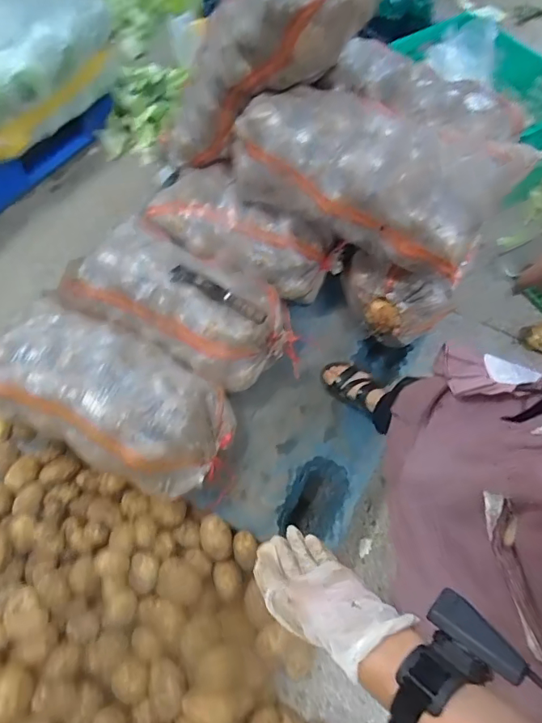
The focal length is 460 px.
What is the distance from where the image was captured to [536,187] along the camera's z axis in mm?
1794

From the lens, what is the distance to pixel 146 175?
1.78m

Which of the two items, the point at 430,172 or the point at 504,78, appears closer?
the point at 430,172

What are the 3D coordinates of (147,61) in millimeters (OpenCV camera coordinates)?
(-561, -1351, 2087)

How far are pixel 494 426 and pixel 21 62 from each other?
1.71 metres

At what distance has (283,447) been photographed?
1139mm

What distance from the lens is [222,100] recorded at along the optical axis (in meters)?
1.18

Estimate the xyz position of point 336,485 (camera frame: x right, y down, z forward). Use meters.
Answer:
(0.164, 0.319, 1.185)

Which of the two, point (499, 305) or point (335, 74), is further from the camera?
point (499, 305)

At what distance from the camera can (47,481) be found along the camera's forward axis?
1180 millimetres

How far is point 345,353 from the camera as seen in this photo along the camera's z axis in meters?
1.31

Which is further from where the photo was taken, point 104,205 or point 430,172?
point 104,205

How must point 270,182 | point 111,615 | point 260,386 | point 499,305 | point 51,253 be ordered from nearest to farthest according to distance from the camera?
point 111,615
point 270,182
point 260,386
point 499,305
point 51,253

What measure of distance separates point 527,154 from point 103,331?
1.00m

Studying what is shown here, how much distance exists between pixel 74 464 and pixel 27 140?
1.14m

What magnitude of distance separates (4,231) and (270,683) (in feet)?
5.33

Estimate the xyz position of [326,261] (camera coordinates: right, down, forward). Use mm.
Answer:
(140, -257, 1212)

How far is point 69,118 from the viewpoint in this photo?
1656mm

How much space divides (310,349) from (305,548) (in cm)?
84.9

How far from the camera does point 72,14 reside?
1709mm

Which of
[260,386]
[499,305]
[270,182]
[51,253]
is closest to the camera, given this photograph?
[270,182]

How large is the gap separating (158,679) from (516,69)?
7.013 feet

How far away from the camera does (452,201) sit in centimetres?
95.1
